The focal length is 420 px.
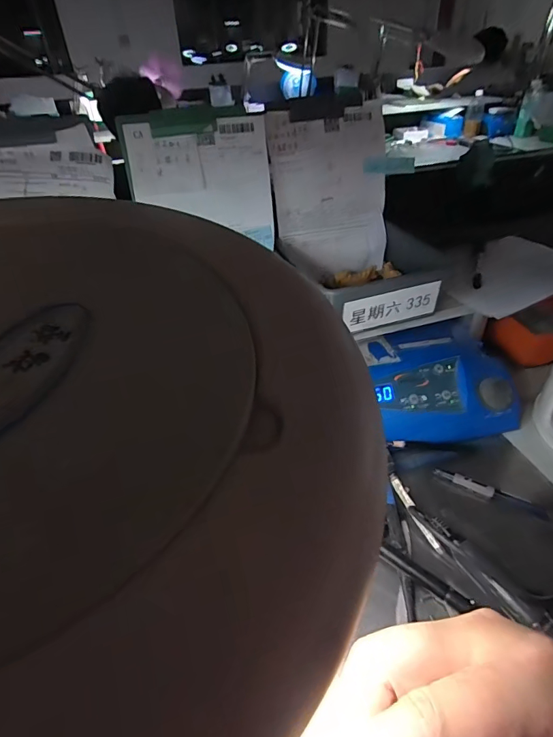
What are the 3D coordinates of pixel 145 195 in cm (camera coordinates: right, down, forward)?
(-14.0, -18.6, 44.9)

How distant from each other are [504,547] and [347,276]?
369 millimetres

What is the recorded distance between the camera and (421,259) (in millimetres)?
494

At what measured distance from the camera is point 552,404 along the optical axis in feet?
1.613

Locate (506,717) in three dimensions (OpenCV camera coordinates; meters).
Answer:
(0.066, 0.100, 0.120)

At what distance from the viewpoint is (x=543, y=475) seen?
1.527ft

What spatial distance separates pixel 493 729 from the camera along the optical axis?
0.388 ft

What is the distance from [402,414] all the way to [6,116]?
6.158 feet

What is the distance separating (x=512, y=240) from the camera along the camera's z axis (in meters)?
0.602

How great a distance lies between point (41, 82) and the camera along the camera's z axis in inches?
61.55

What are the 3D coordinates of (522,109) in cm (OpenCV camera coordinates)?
(107.5, -113.2, 182.9)

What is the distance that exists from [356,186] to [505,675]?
51.6cm

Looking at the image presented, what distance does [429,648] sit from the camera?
0.145m

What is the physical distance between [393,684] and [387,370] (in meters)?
0.387

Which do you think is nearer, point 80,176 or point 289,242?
point 80,176

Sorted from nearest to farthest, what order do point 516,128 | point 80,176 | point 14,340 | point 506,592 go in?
point 14,340, point 506,592, point 80,176, point 516,128

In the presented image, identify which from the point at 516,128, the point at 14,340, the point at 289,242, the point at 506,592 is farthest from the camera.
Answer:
the point at 516,128

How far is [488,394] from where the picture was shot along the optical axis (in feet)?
1.628

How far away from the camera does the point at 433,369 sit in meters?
0.500

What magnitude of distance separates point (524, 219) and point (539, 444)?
1.627m

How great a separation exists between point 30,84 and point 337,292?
1808mm

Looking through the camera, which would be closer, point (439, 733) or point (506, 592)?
point (439, 733)
